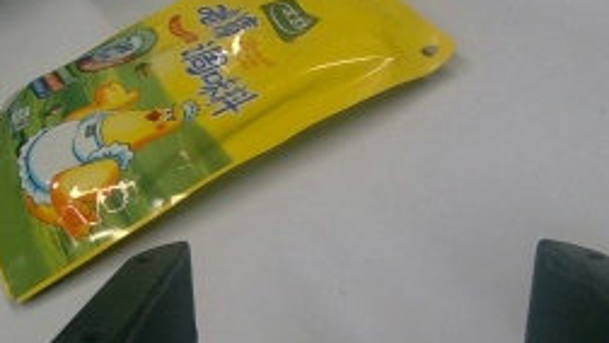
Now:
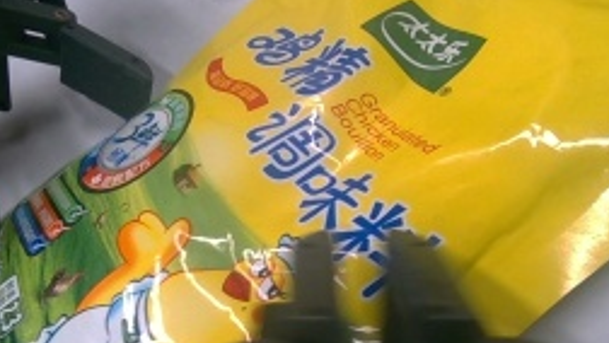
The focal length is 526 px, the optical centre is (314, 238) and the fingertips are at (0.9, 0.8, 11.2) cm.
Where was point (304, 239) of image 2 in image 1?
[198, 102]
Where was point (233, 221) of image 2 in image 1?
[162, 91]
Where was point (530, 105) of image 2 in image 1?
[326, 51]
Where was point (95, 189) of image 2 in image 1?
[86, 70]
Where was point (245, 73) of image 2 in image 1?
[191, 27]
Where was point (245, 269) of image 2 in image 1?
[160, 110]
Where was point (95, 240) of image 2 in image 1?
[81, 92]
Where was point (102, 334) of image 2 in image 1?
[74, 131]
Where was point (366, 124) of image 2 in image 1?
[246, 53]
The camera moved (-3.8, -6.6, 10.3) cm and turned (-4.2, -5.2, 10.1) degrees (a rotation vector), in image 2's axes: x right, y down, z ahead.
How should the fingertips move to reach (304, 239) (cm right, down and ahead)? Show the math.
In image 1: (198, 102)
Lens distortion: small
Corrected for the turn = (198, 102) rotated by (4.2, 5.2, -10.1) degrees = (220, 82)
Shift in y = 82 − 239 = -157 px
Pixels from centre = 82 − 238 = -156 px
Depth = (focal length × move down − pixels from centre × move ahead) / shift = (526 × (-6.6) − (-156) × 10.3) / (-157) = (-3471.6 − (-1606.8)) / (-157) = -1864.8 / (-157) = 11.9 cm
Right of the camera = (x − centre x) × depth / focal length = (304 − 314) × 11.9 / 526 = -0.2 cm
Down from the camera = (y − centre y) × depth / focal length = (239 − 238) × 11.9 / 526 = 0.0 cm
Offset = (right, down, depth) − fingertips = (-0.2, 0.0, 11.9) − (0.9, 0.8, 11.2) = (-1.1, -0.8, 0.7) cm
Is that point where the fingertips would close? maybe
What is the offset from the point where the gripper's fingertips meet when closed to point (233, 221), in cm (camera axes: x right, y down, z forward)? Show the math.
In image 1: (162, 91)
Lens distortion: small
Corrected for the turn = (162, 91) rotated by (4.2, 5.2, -10.1) degrees = (183, 78)
Shift in y = 78 − 221 = -143 px
Pixels from centre = 78 − 238 = -160 px
Depth = (focal length × move down − pixels from centre × move ahead) / shift = (526 × (-6.6) − (-160) × 10.3) / (-143) = (-3471.6 − (-1648)) / (-143) = -1823.6 / (-143) = 12.8 cm
Right of the camera = (x − centre x) × depth / focal length = (233 − 314) × 12.8 / 526 = -2.0 cm
Down from the camera = (y − centre y) × depth / focal length = (221 − 238) × 12.8 / 526 = -0.4 cm
Offset = (right, down, depth) − fingertips = (-2.0, -0.4, 12.8) − (0.9, 0.8, 11.2) = (-2.9, -1.2, 1.6) cm
Is that point where the fingertips would close? no
